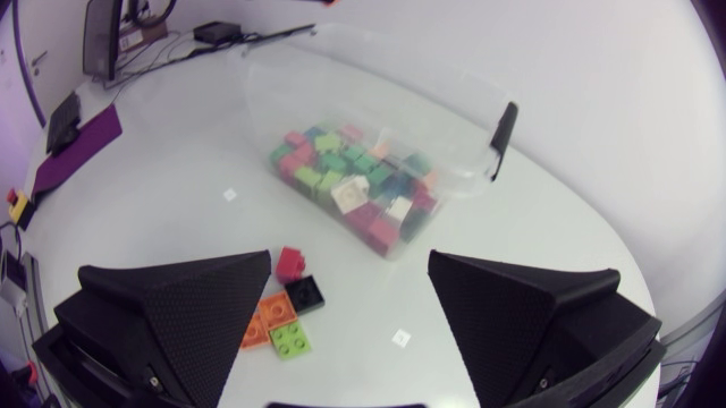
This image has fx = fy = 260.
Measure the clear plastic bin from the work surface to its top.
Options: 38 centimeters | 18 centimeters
18 centimeters

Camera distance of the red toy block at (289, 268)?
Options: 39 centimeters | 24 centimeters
24 centimeters

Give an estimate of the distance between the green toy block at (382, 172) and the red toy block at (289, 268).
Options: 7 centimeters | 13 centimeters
13 centimeters

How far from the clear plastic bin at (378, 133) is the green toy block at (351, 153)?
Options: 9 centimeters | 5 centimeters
5 centimeters

